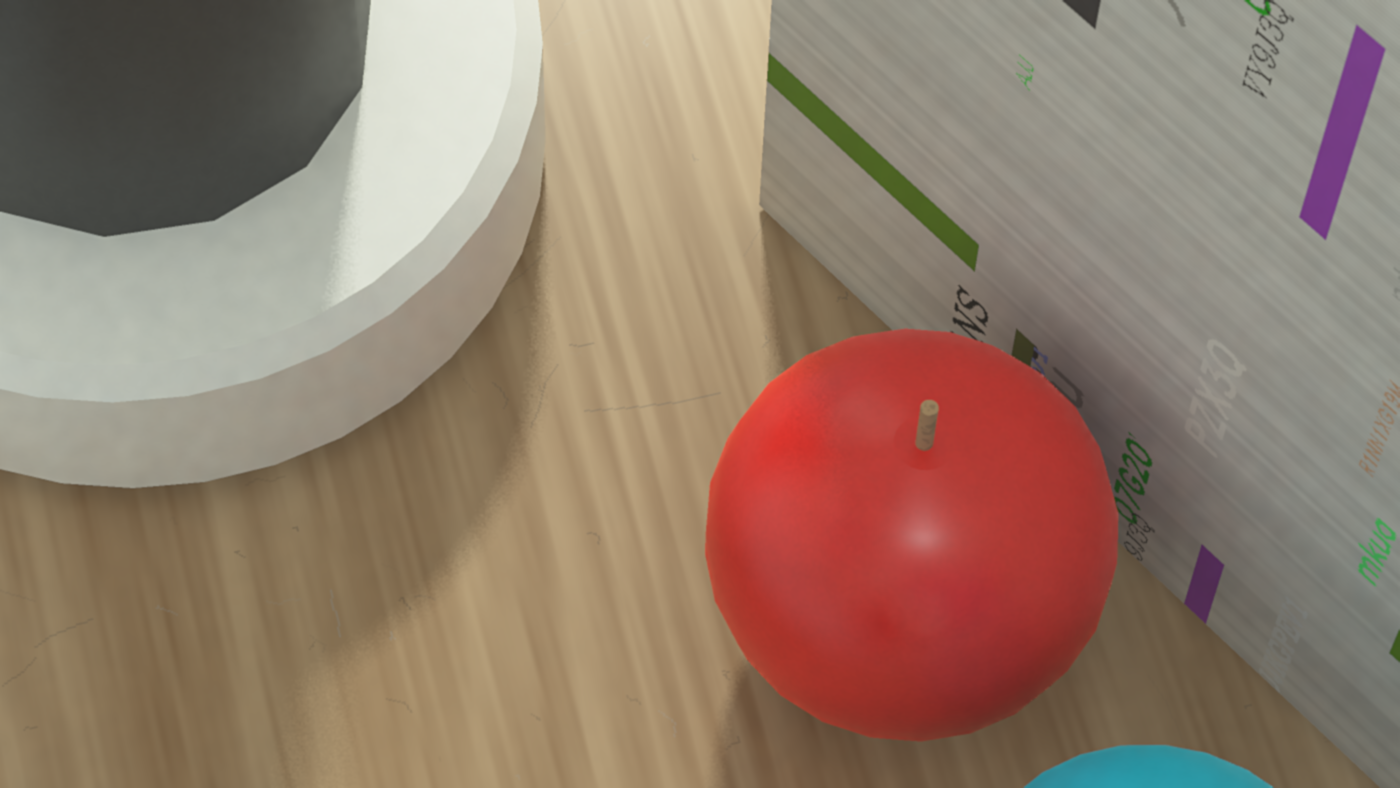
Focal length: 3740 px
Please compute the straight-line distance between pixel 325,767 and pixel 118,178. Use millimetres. 93
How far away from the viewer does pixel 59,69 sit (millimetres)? 524
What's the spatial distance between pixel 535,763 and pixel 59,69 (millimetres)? 125
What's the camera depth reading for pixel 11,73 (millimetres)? 528
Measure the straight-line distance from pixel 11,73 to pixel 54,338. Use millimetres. 45
